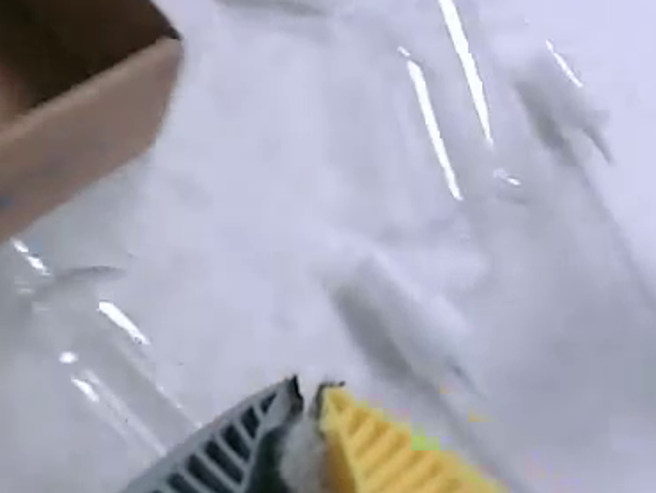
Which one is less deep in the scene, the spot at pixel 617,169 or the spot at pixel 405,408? spot at pixel 405,408
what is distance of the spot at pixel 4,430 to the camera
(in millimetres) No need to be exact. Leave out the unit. 222
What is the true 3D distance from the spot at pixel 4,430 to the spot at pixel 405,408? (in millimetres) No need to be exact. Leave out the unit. 122
